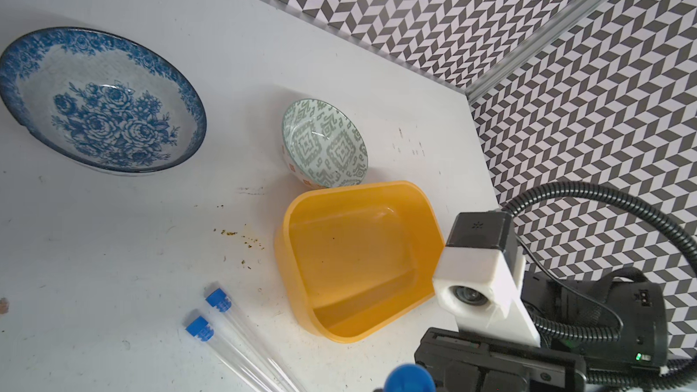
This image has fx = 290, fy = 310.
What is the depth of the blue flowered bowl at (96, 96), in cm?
23.9
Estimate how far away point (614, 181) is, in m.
0.651
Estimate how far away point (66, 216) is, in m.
0.246
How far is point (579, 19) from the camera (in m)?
0.665
